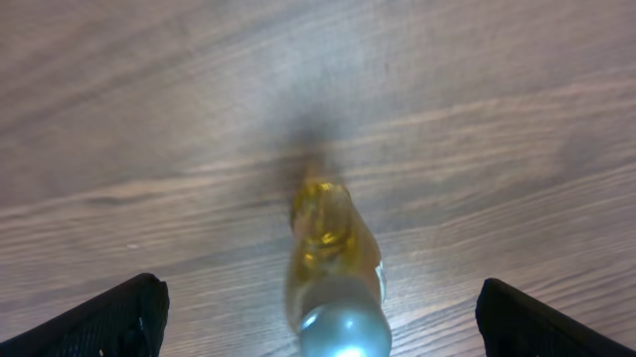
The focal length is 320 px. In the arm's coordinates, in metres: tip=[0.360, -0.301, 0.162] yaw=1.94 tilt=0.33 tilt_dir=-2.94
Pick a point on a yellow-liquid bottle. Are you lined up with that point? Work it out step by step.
Yellow-liquid bottle: pixel (336, 320)
Where the gripper would land: (306, 195)
Offset right in the picture: about 0.007 m
Offset up in the picture: about -0.010 m
Picture right, in the arm's axes = (cos(yaw), sin(yaw)) = (cos(1.94), sin(1.94)) = (-0.361, 0.933)
Picture up, in the arm's axes = (-sin(yaw), cos(yaw)) = (-0.933, -0.361)
Move = offset right * picture right + offset up * picture up = 0.007 * (-0.361, 0.933) + (-0.010) * (-0.933, -0.361) = (0.007, 0.010) m
New position = tip + move = (0.360, -0.301) + (0.007, 0.010) = (0.367, -0.291) m
Distance to move = sqrt(0.007^2 + 0.010^2) = 0.012 m
Lined up (within 0.02 m)? 0.012 < 0.02, so yes
